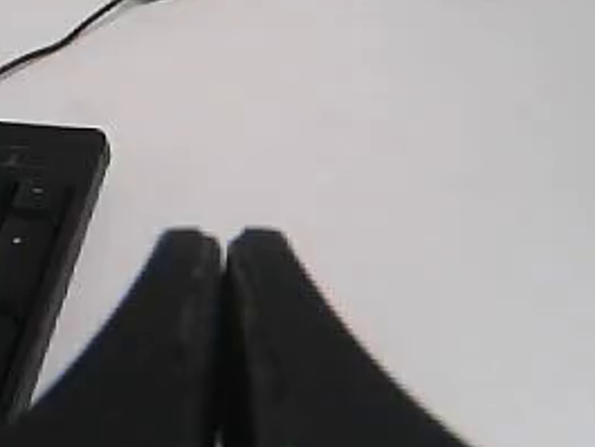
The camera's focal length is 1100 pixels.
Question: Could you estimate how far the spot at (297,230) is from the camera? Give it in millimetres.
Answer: 388 mm

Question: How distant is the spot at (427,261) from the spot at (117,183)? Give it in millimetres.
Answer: 114 mm

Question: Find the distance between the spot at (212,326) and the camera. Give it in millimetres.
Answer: 96 mm

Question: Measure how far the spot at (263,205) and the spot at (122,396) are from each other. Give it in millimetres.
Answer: 314 mm

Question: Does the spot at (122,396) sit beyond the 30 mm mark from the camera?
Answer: yes

